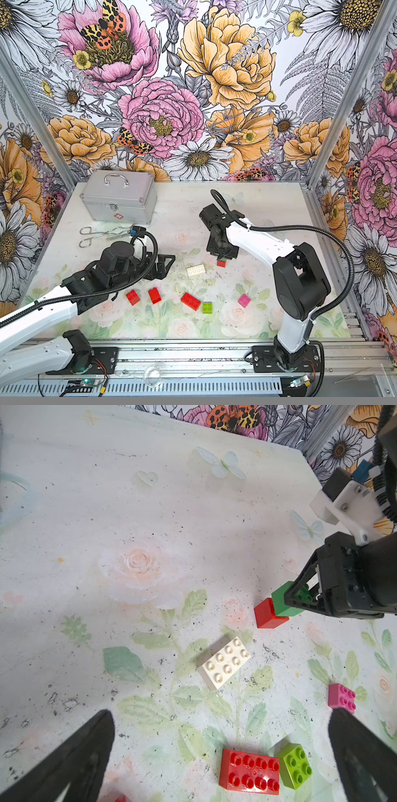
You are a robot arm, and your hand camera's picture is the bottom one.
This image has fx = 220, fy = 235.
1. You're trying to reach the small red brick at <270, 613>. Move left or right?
Confirmed: right.
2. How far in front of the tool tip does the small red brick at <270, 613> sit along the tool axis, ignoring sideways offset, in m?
0.208 m along the approach axis.
